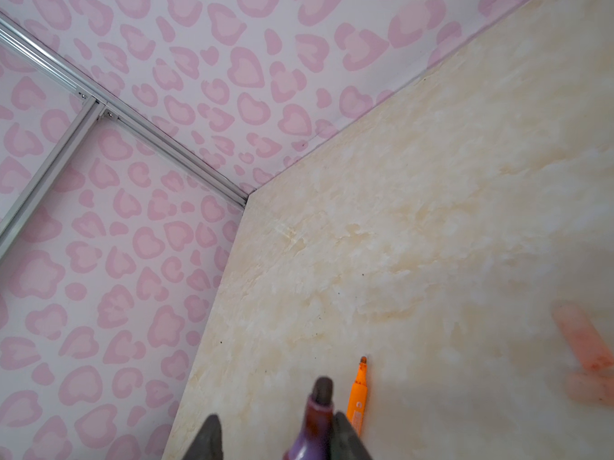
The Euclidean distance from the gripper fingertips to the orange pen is 223 mm.
